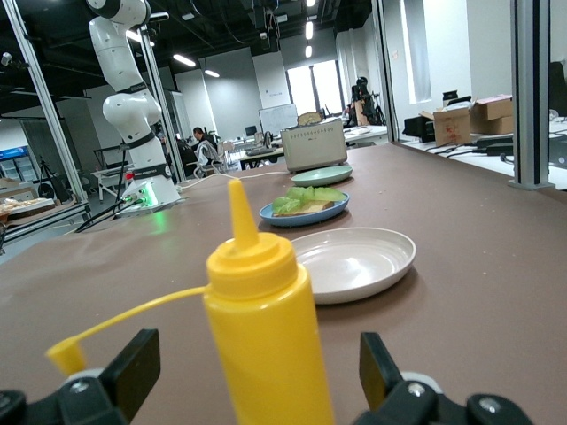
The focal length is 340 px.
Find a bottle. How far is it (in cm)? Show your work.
Location: (259, 301)
Endpoints: (208, 314), (312, 297)
Apparent size = √((312 - 208)² + (314 - 297)²) = 105 px
Real size ≈ 4.3 cm
Depth = focal length × real size / apparent size = 340 × 4.3 / 105 = 13.9 cm
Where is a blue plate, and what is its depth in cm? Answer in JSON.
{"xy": [307, 219], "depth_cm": 66.4}
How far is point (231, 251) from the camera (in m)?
0.141
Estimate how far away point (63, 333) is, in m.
0.428
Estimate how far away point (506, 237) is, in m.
0.451
